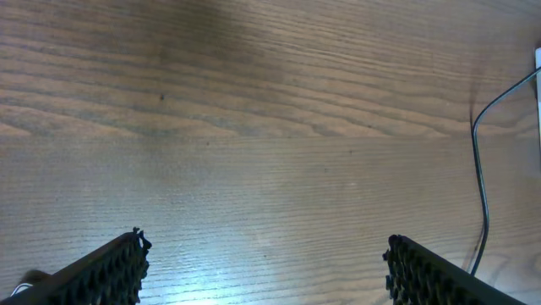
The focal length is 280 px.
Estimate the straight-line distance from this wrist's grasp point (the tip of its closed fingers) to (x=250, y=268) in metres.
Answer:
0.187

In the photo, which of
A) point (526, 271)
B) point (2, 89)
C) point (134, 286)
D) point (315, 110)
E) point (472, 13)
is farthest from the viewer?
point (526, 271)

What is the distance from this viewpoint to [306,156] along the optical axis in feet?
0.950

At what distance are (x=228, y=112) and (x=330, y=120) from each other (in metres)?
0.113

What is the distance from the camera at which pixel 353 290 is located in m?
0.307

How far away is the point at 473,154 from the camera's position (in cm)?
38.7

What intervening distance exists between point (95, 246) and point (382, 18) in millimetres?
382

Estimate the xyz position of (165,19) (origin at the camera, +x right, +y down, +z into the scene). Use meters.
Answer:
(-0.095, -0.119, 0.242)

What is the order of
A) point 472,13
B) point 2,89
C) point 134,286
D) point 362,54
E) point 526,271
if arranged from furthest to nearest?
point 526,271, point 472,13, point 362,54, point 2,89, point 134,286

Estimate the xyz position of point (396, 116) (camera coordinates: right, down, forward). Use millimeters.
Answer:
(151, -45, 336)

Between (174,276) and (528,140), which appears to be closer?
(174,276)

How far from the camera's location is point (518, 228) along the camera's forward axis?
0.418 m

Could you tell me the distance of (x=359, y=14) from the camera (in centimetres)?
32.0

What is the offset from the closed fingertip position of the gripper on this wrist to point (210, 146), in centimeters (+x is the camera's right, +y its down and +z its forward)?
(-5.7, -4.0, 15.9)

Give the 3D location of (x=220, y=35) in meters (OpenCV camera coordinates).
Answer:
(-0.050, -0.112, 0.260)

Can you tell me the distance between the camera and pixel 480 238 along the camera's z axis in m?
0.386

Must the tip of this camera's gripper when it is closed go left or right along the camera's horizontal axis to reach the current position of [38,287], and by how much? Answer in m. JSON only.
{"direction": "left", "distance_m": 0.051}

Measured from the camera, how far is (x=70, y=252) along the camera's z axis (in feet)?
0.697

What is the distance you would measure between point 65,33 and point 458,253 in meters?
0.500

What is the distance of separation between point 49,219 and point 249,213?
6.29 inches

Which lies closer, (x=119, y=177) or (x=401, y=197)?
(x=119, y=177)

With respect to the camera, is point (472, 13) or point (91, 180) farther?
point (472, 13)

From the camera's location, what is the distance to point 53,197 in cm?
20.9

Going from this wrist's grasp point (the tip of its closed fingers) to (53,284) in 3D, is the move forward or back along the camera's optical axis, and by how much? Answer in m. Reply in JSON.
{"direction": "back", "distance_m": 0.034}

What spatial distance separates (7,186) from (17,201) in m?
0.012

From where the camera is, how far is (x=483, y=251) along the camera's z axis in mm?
387

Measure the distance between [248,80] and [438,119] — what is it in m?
0.263
